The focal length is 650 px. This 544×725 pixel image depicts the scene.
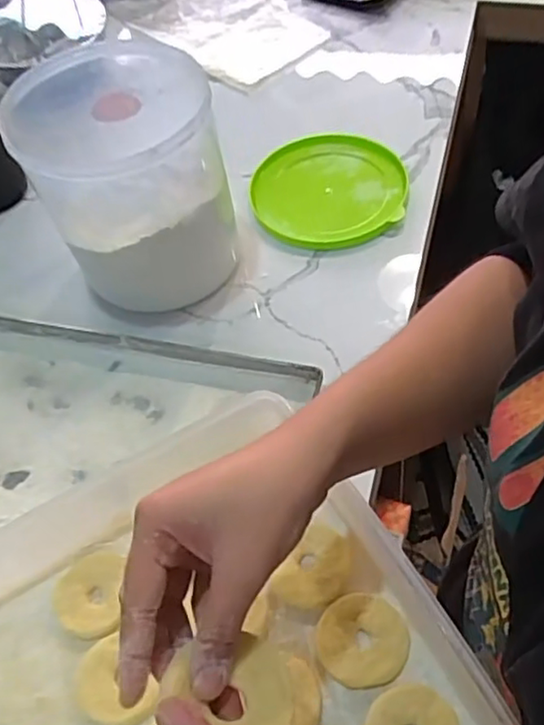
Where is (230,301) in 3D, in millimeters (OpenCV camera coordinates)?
(-35, -50, 620)

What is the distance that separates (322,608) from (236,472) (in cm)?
16.2

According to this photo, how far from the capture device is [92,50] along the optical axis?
0.595 metres

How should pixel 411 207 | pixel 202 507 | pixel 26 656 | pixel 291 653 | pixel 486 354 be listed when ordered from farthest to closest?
pixel 411 207, pixel 26 656, pixel 291 653, pixel 486 354, pixel 202 507

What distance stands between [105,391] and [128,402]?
0.086 feet

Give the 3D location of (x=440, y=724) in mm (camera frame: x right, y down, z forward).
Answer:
(99, 214, 347)

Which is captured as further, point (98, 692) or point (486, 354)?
point (98, 692)

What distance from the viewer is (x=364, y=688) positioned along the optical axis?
0.372 m

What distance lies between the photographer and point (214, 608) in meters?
0.277

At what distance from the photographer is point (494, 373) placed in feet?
1.117

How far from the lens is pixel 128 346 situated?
0.586m

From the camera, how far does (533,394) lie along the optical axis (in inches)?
10.10

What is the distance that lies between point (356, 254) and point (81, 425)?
0.296 metres

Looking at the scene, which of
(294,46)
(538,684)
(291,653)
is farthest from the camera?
(294,46)

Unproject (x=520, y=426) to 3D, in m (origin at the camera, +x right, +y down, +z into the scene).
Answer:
(0.103, 0.028, 0.256)

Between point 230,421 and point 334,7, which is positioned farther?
point 334,7

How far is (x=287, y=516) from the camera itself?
28.7 cm

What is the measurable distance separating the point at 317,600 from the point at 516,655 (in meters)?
0.192

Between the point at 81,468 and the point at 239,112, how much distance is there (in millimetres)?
503

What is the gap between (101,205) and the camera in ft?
1.887

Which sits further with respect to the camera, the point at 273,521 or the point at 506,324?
the point at 506,324

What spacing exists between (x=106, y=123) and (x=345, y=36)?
1.293 feet

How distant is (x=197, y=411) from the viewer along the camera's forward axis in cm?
54.6
